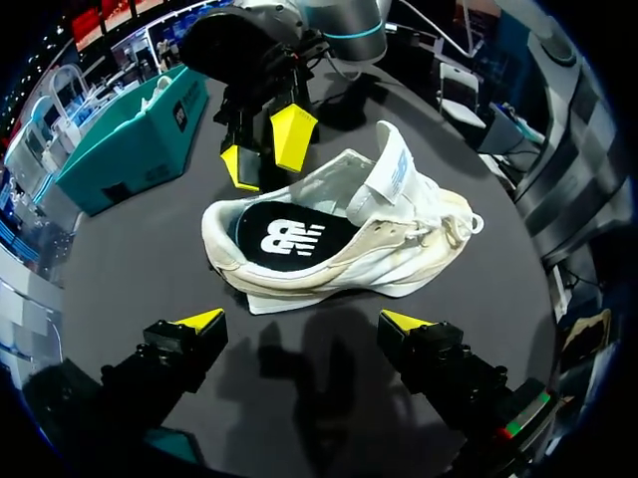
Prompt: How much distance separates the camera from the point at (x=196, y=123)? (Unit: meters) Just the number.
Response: 0.382

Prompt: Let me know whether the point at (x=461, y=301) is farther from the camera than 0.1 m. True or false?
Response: True.

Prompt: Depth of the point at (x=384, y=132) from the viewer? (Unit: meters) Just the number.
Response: 0.113

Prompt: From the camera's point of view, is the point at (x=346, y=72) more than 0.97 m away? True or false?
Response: False.

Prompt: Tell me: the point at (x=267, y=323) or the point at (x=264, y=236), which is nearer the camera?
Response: point at (x=264, y=236)

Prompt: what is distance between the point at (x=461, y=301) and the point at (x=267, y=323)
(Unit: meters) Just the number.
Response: 0.229

